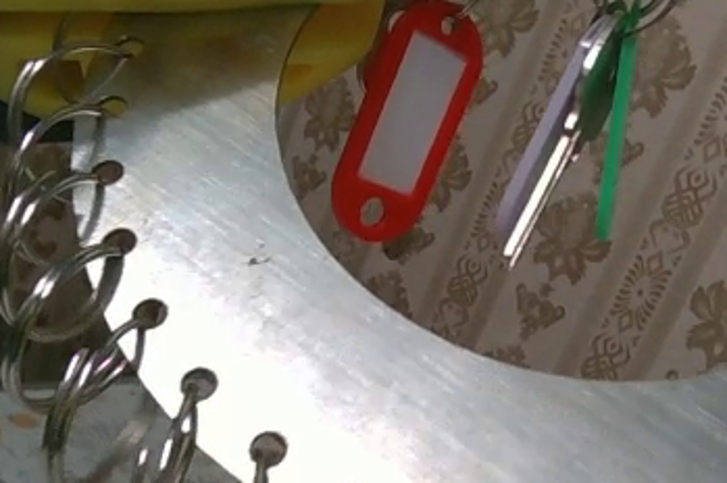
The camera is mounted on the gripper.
What length does the red-tagged key have in centimeters? No need to be exact. Number only.
Answer: 5
Hey, how wide's the red-tagged key in centimeters? No need to be exact. Number only.
Answer: 2
Estimate the camera's range to the red-tagged key. Measure in centimeters. No need to be exact. Number only.
Answer: 15
